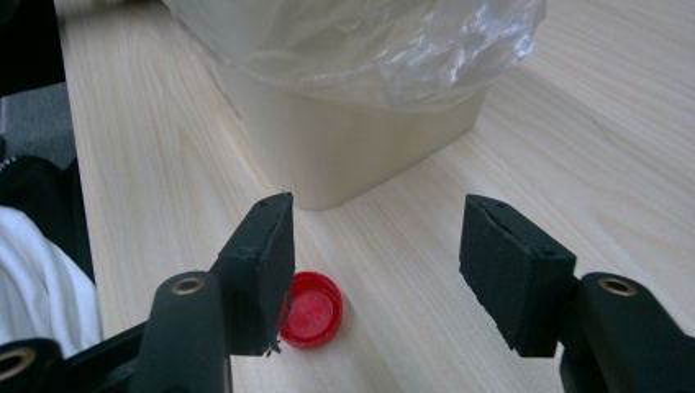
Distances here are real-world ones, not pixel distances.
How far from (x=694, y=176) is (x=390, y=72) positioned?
19.2 centimetres

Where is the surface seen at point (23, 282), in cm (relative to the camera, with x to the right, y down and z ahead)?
(-19.4, 5.2, 21.3)

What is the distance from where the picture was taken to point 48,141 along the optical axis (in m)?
1.17

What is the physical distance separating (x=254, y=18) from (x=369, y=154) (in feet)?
0.29

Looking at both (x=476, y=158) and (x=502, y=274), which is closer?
(x=502, y=274)

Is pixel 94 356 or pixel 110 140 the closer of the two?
pixel 94 356

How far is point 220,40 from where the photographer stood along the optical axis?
0.374ft

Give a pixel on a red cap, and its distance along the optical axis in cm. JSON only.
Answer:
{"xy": [313, 310], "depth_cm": 16.2}

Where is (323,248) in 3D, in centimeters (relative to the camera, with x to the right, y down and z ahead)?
(-1.2, 2.7, 18.4)

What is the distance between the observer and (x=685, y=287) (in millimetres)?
161

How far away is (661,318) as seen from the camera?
59 millimetres

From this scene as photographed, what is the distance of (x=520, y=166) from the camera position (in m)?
0.21

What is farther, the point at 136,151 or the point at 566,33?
the point at 566,33

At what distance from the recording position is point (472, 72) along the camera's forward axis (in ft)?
0.43

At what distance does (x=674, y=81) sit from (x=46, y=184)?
1.530ft

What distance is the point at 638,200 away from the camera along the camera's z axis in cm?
18.9

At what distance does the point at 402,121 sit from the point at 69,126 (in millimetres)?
1426

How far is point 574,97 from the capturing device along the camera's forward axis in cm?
23.7
